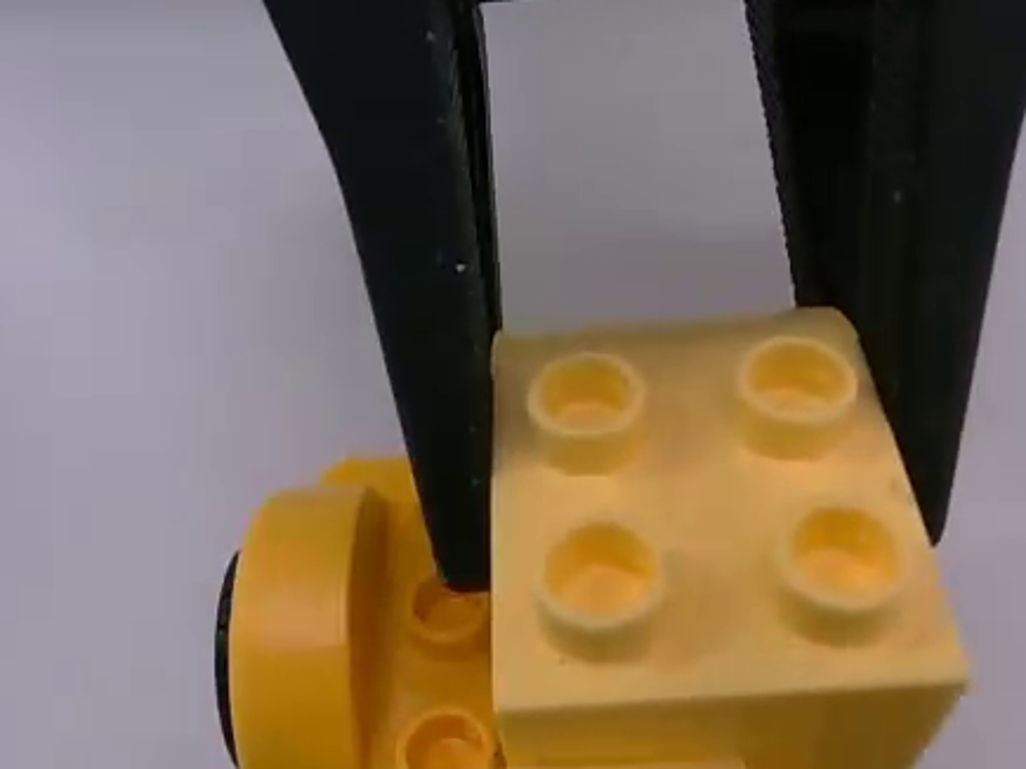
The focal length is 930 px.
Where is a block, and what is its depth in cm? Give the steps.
Location: (715, 567)
Opposite edges: (493, 574), (926, 540)
Size in pixels = sqrt((926 - 493)**2 + (574 - 540)**2) = 434 px
True size ~ 3.3 cm
Depth = focal length * true size / size in pixels = 930 * 3.3 / 434 = 7.1 cm
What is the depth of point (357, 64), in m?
0.07
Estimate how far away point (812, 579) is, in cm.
7.0
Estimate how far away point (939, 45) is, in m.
0.07
